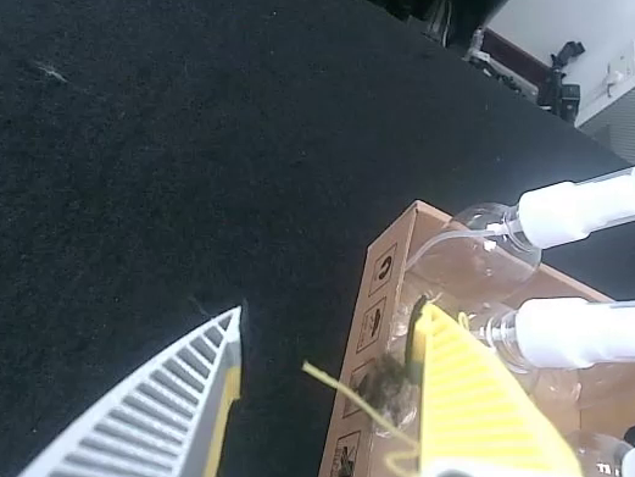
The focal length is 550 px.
Query: Find the distance between point x=555, y=356 and the camera. Measure in inches.
Result: Around 8.3in.
Query: Find the distance between point x=288, y=247 and the camera. Measure in inches.
Result: Around 11.2in.
Query: Find the distance between point x=82, y=131 and the camera. Measure in inches.
Result: Around 10.3in.
